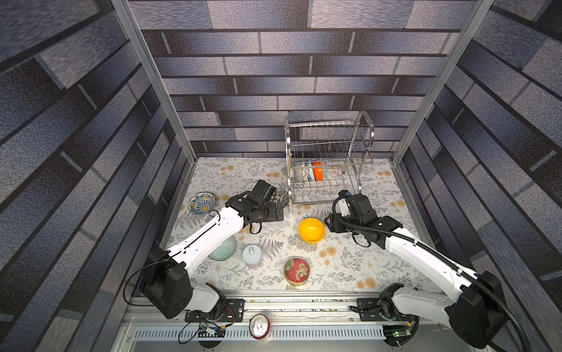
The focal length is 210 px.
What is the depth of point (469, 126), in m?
0.77
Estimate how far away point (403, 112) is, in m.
1.05
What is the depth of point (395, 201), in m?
1.06
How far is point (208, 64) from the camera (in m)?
0.87
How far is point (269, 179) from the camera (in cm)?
114.8
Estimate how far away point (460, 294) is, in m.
0.41
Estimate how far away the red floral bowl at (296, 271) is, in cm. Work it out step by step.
Actual size: about 10.2 cm
Endpoints: (283, 271), (310, 271)
Apparent size = 310 - 283 = 27 px
Depth = focal length * actual size / apparent size = 210 * 10.2 / 27 = 79.3 cm
